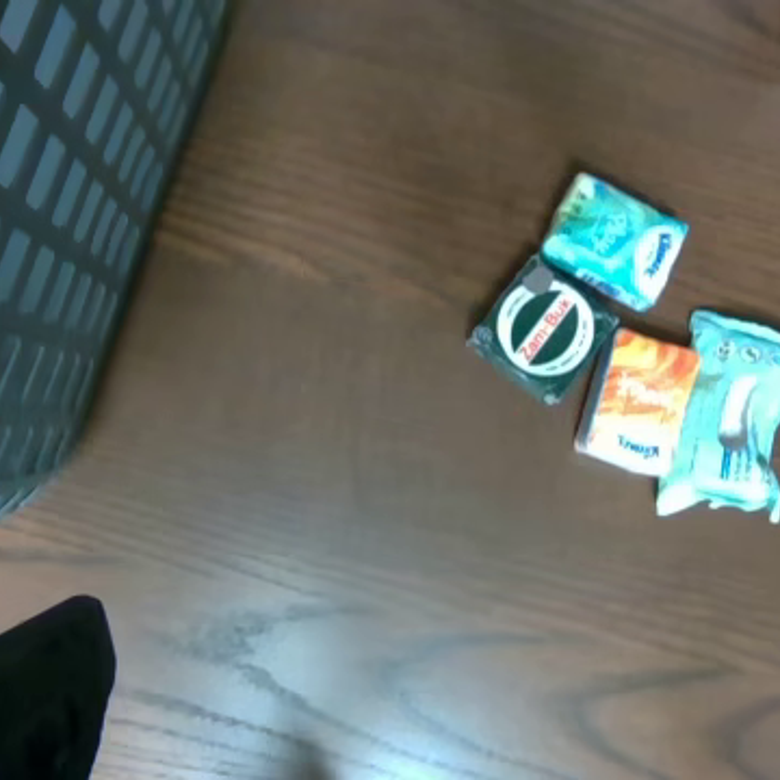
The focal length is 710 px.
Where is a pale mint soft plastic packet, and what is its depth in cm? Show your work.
Position in the image: (759, 367)
Endpoints: (733, 506), (767, 327)
Size in pixels = √((767 - 733)² + (506 - 327)²) = 182 px
Real size ≈ 10.7 cm
Distance = focal length × real size / size in pixels = 710 × 10.7 / 182 = 41.7 cm
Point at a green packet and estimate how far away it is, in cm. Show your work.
Position in the image: (542, 334)
Endpoints: (499, 296), (588, 366)
Size in pixels = √((588 - 499)² + (366 - 296)²) = 113 px
Real size ≈ 6.5 cm
Distance = focal length × real size / size in pixels = 710 × 6.5 / 113 = 40.8 cm
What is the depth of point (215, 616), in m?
0.40
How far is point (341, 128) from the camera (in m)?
0.43
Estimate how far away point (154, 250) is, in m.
0.41
